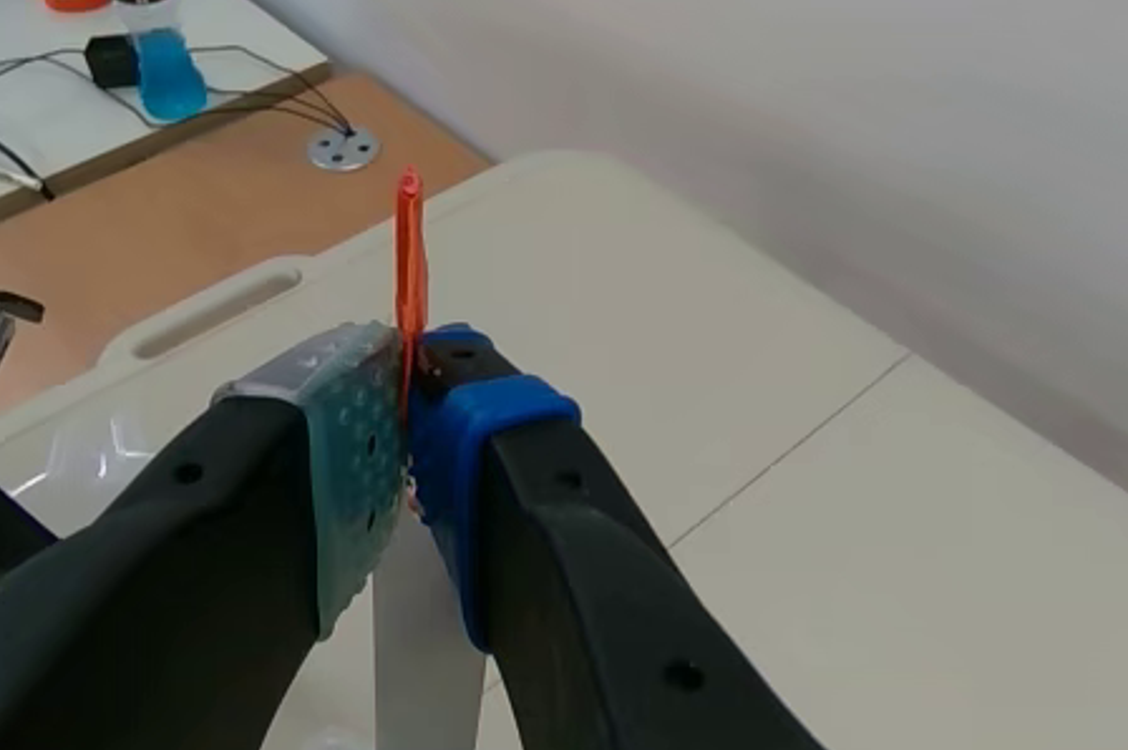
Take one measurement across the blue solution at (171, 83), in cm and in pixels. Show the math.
True span ≈ 9.1 cm
Edge pixels: (158, 31), (180, 119)
Span in pixels = √((180 − 158)² + (119 − 31)²) = 91 px
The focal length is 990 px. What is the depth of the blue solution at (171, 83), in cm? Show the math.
Distance = focal length × true span / span in pixels = 990 × 9.1 / 91 = 99.0 cm
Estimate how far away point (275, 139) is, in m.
1.03
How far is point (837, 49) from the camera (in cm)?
63.5
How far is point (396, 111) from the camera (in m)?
1.06
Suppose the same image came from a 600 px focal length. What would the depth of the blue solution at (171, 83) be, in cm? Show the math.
Distance = focal length × true span / span in pixels = 600 × 9.1 / 91 = 60.0 cm
